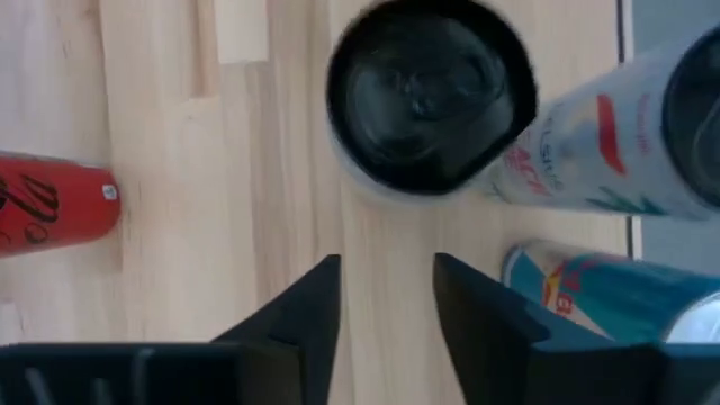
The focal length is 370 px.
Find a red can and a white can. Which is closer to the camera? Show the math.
Red can: at (59, 192), depth ≈ 23.1 cm
White can: at (593, 159), depth ≈ 11.9 cm
Compare the depths: 11.9 < 23.1
Answer: white can
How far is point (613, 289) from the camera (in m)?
0.149
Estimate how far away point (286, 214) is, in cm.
29.6
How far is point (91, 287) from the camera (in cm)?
29.9
